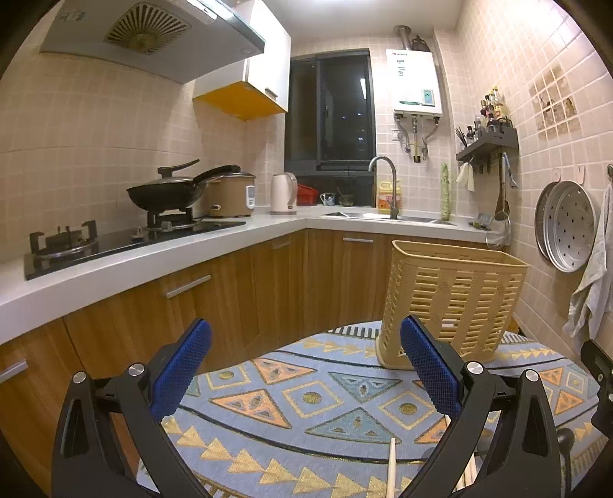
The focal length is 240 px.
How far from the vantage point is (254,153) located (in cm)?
148.6

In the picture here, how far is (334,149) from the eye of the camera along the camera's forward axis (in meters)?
1.63

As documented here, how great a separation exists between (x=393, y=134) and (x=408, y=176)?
313 millimetres

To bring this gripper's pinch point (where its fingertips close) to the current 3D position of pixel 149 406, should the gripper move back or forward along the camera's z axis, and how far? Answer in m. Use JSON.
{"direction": "back", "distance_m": 0.081}

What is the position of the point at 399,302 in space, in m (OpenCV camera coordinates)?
(0.099, 0.051, 0.235)

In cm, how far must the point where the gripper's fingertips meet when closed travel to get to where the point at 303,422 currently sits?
13.1

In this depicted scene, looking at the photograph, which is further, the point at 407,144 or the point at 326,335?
the point at 407,144

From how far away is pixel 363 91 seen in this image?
144.3cm

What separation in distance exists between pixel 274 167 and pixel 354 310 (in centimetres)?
110.1

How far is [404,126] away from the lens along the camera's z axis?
133.4 cm

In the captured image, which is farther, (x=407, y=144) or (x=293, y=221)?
(x=407, y=144)

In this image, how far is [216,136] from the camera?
1.22 meters

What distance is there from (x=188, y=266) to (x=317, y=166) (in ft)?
4.73

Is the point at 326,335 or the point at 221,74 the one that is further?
the point at 221,74

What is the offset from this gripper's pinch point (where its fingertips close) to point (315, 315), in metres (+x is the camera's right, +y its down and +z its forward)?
(0.046, 0.293, 1.112)

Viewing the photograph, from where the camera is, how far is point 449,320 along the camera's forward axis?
8.81 inches

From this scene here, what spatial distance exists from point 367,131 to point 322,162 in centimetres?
42.0

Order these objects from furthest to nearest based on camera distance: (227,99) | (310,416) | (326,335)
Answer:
(227,99)
(326,335)
(310,416)

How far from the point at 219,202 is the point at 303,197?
0.72 metres

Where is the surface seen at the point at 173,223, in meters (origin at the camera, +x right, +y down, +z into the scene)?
(-0.457, -0.107, 0.716)

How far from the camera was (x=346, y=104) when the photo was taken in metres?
1.51

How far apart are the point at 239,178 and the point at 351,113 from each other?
103.6 centimetres

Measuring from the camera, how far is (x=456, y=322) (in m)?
0.22

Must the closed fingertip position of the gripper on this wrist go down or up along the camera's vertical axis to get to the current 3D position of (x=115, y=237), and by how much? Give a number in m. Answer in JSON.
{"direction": "up", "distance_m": 0.084}

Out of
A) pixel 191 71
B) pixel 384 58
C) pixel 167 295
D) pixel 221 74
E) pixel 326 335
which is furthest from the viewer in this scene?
pixel 384 58

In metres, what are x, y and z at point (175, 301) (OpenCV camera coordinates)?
(-0.282, 0.102, 0.445)

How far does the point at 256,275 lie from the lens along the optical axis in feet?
2.55
